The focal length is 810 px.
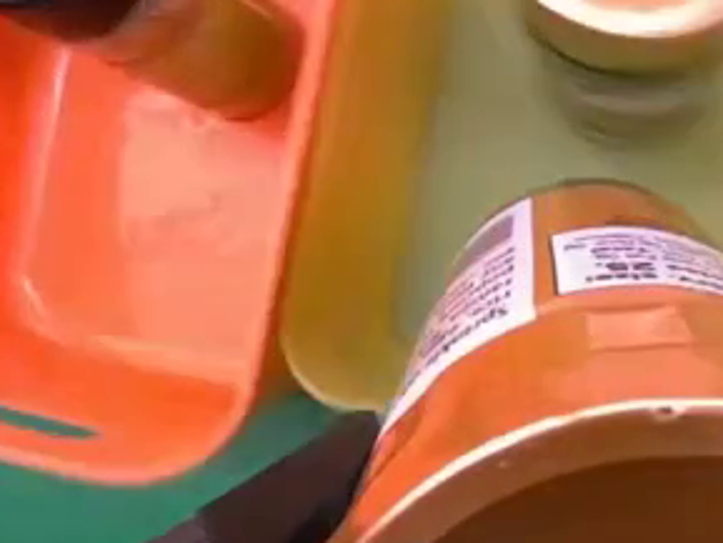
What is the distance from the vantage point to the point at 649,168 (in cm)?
24.8

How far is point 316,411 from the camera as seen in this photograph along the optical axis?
0.933 ft

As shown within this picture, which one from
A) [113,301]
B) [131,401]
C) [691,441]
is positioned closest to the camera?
[691,441]

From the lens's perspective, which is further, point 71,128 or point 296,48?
point 71,128

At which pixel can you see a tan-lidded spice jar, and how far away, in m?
(664,531), 0.058 m

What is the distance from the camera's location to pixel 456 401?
70mm

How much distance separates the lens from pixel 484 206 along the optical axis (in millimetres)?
267

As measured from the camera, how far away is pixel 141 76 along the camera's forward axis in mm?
248

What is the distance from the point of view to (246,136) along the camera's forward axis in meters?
0.293

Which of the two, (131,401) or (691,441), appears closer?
(691,441)

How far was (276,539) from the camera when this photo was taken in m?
0.072

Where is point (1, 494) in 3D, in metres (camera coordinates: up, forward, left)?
(-0.082, 0.323, 0.128)

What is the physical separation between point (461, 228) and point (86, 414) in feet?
0.406

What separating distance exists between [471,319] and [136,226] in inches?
9.20

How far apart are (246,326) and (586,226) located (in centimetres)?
19.5

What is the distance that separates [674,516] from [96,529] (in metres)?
0.288

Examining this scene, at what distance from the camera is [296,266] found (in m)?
0.209

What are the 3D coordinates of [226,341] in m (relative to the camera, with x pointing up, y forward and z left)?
(-0.024, 0.291, 0.044)
